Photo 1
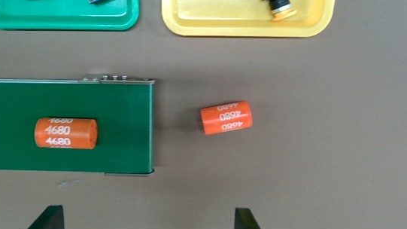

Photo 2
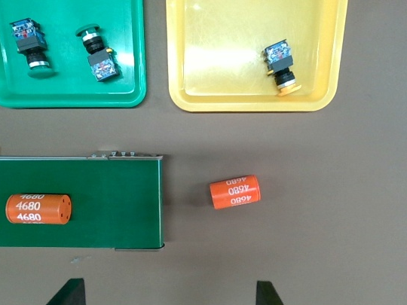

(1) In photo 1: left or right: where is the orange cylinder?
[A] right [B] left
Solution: B
